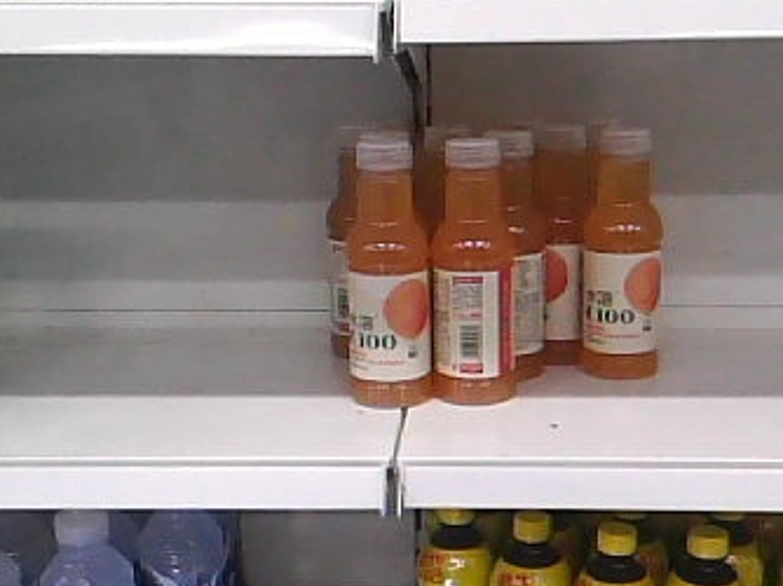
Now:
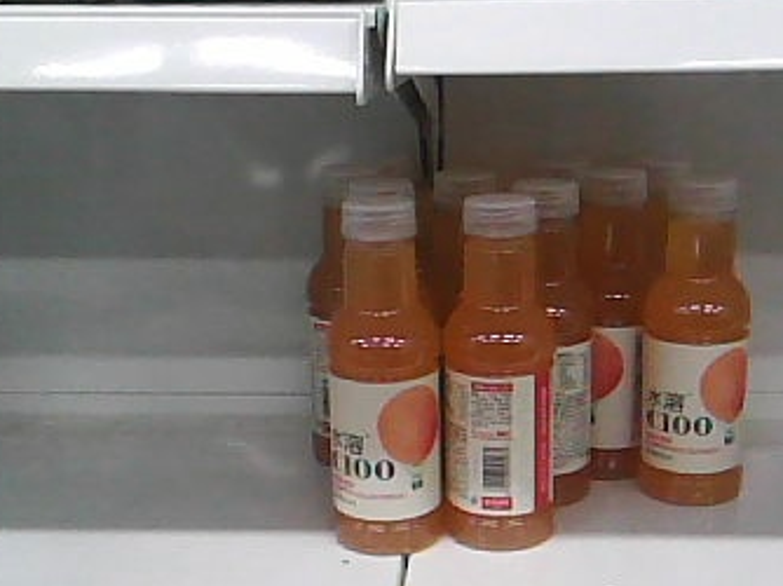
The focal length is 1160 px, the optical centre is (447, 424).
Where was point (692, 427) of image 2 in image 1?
[619, 317]
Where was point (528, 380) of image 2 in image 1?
[494, 275]
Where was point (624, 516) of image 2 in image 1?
[570, 387]
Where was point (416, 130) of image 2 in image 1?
[410, 98]
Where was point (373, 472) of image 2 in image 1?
[381, 344]
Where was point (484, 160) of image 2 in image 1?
[464, 122]
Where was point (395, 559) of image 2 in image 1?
[396, 411]
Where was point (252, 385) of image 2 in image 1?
[280, 303]
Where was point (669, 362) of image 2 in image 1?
[602, 268]
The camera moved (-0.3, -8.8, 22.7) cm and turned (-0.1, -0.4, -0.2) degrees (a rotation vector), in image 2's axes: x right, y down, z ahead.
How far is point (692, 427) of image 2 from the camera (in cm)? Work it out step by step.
In image 1: (619, 317)
Lens distortion: small
Without the rotation = (619, 317) rotated by (0.1, 0.4, 0.2) degrees = (628, 315)
Parallax in y = 315 − 427 = -112 px
Pixels from centre = 315 − 424 = -109 px
Depth = (focal length × move down − pixels from centre × move ahead) / parallax = (1160 × (-8.8) − (-109) × 22.7) / (-112) = (-10208 − (-2474.3)) / (-112) = -7733.7 / (-112) = 69.1 cm
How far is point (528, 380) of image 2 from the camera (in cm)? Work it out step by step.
In image 1: (494, 275)
Lens distortion: small
Without the rotation = (494, 275) rotated by (0.1, 0.4, 0.2) degrees = (503, 273)
Parallax in y = 273 − 380 = -107 px
Pixels from centre = 273 − 424 = -151 px
Depth = (focal length × move down − pixels from centre × move ahead) / parallax = (1160 × (-8.8) − (-151) × 22.7) / (-107) = (-10208 − (-3427.7)) / (-107) = -6780.3 / (-107) = 63.4 cm
